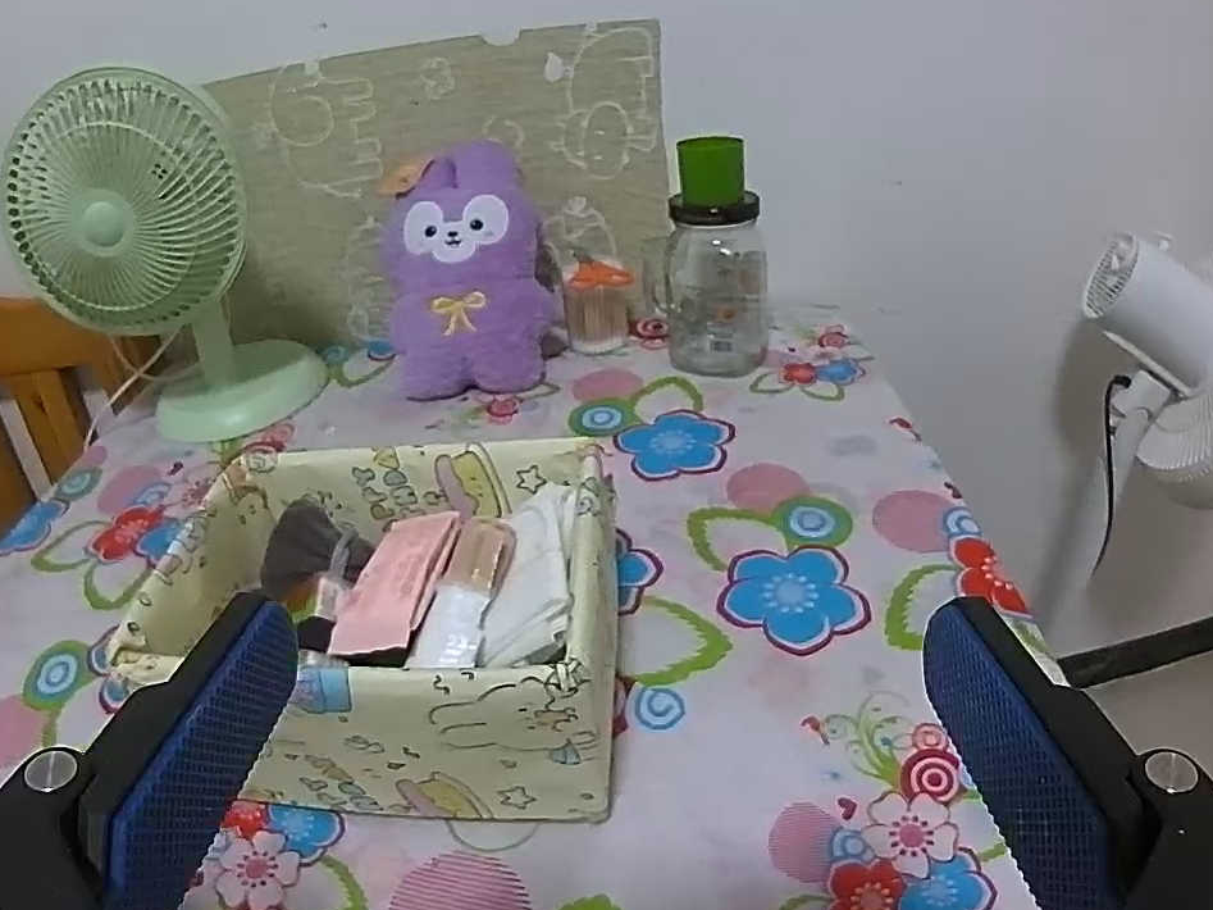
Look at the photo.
To land on the pink packet, should the mint-green desk fan move up or down on screen?
A) down
B) up
Answer:
A
The mint-green desk fan is fixed in place; which horizontal direction should the purple plush rabbit be shifted to reach it?
A) left
B) right
Answer:
A
Compared with 20 cm, is the purple plush rabbit narrower?
A) No
B) Yes
Answer:
B
If the green lid stays put, which way does the mint-green desk fan go to reach it, right or left?
A) left
B) right
Answer:
B
If the green lid were picked up and set down at the pink packet, which way would it have moved across the image: left or right?
A) right
B) left
Answer:
B
